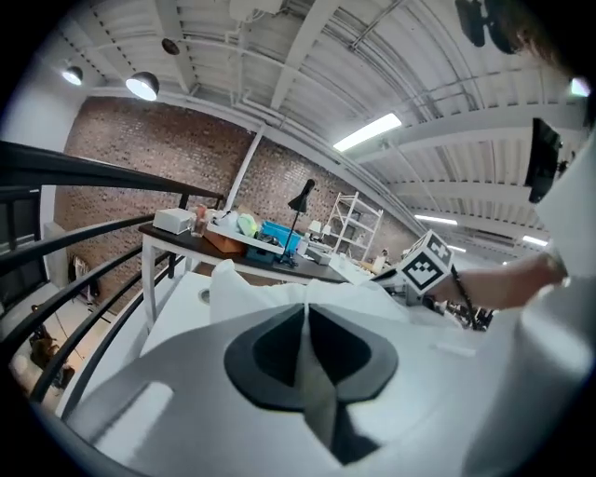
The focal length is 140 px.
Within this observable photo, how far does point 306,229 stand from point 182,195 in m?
2.489

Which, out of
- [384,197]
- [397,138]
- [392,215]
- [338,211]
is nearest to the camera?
[397,138]

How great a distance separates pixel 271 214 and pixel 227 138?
69.72 inches

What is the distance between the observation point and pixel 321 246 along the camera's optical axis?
2.530 meters

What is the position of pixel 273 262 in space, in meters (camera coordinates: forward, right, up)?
(0.745, -0.155, -0.137)

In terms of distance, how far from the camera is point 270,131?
2.429 metres

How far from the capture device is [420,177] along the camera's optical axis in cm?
254.2

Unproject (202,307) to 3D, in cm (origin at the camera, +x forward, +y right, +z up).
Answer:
(25.5, -22.0, -15.7)

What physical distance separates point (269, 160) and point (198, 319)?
9.655 ft

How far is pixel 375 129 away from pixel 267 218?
234.2 centimetres

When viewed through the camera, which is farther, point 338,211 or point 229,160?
point 338,211

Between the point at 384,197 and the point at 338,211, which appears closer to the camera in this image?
the point at 338,211

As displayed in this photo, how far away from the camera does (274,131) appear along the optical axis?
245.2cm

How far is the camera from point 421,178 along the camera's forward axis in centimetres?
255.5

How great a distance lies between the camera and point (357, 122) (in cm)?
194.3

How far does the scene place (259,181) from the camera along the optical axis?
261.1cm

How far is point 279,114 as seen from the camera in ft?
6.315
